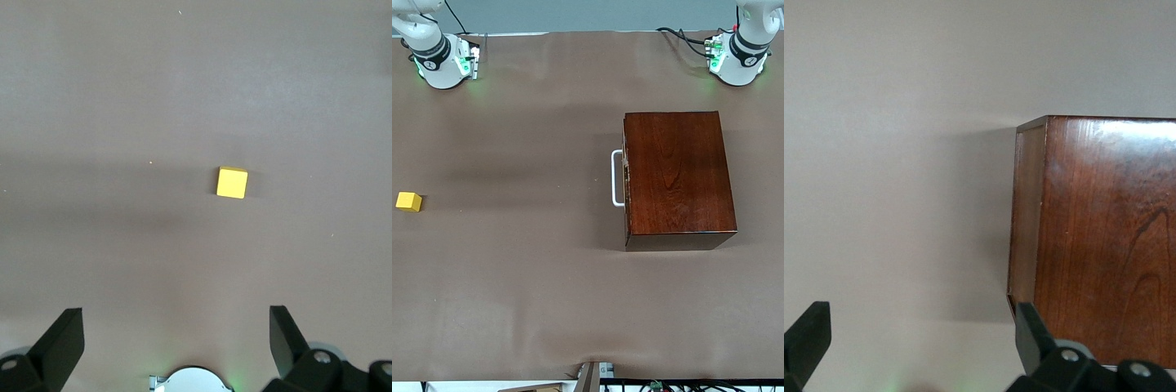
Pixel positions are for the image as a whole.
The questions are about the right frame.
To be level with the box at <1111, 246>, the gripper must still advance 25 centimeters.
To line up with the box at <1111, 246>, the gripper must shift right.
